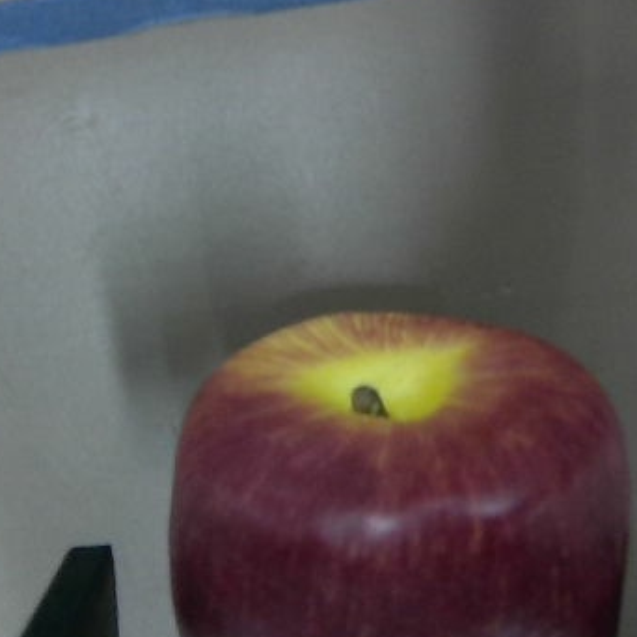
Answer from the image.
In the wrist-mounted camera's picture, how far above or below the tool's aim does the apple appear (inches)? 1.1 inches up
